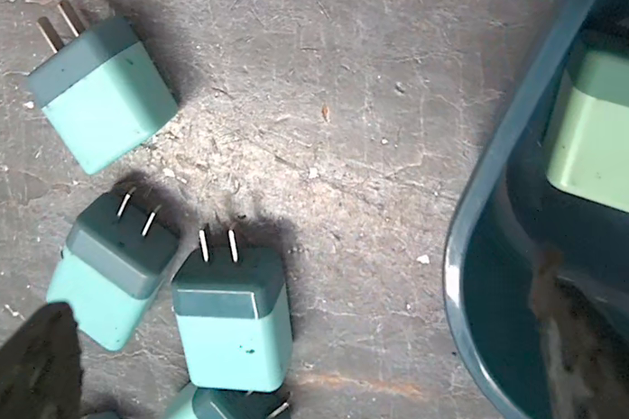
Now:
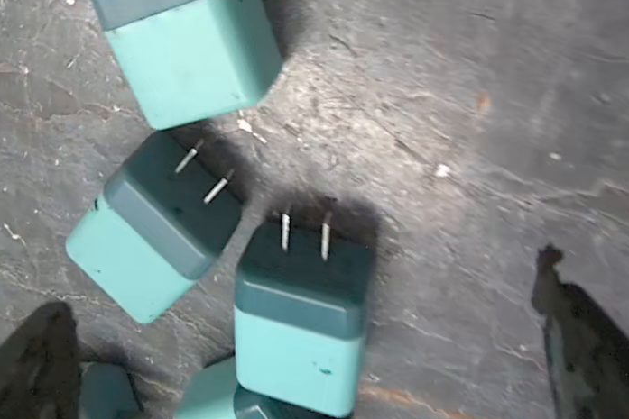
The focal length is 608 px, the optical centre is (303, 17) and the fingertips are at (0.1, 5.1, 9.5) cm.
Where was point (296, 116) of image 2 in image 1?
[203, 156]
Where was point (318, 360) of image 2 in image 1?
[243, 343]
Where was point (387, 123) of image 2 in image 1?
[266, 145]
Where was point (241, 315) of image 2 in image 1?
[182, 320]
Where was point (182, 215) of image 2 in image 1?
[125, 248]
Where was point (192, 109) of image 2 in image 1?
[110, 153]
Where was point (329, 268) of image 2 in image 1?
[241, 267]
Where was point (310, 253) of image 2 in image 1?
[226, 259]
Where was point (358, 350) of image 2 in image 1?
[273, 328]
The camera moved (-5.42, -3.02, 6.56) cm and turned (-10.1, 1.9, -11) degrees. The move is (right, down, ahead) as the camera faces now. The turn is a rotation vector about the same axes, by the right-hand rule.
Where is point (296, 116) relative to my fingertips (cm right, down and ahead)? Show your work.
In image 1: (203, 156)
Lens distortion: small
With the camera's turn undone = (203, 156) rotated by (10.1, -1.9, 11) degrees = (170, 25)
Shift in x = 170 - 296 = -126 px
Pixels from centre = 170 - 303 = -133 px
Depth = (focal length × move right - pixels from centre × move ahead) / shift = (608 × (-5.42) - (-133) × 6.56) / (-126) = (-3295.36 - (-872.48)) / (-126) = -2422.88 / (-126) = 19.2 cm
Right of the camera ≈ -0.2 cm
Down from the camera ≈ 2.9 cm
From the fingertips = (right, down, depth) - fingertips = (-0.2, 2.9, 19.2) - (0.1, 5.1, 9.5) = (-0.3, -2.2, 9.7) cm
Would the fingertips close on that exact spot? no
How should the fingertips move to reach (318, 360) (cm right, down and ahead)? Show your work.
In image 1: (243, 343)
Lens distortion: small
With the camera's turn undone = (243, 343) rotated by (10.1, -1.9, 11) degrees = (180, 200)
Shift in y = 200 - 360 = -160 px
Pixels from centre = 200 - 17 = 183 px
Depth = (focal length × move down - pixels from centre × move ahead) / shift = (608 × (-3.02) - 183 × 6.56) / (-160) = (-1836.16 - 1200.48) / (-160) = -3036.64 / (-160) = 19.0 cm
Right of the camera ≈ 0.5 cm
Down from the camera ≈ 10.0 cm
From the fingertips = (right, down, depth) - fingertips = (0.5, 10.0, 19.0) - (0.1, 5.1, 9.5) = (0.4, 4.9, 9.5) cm
Would the fingertips close on that exact spot? no
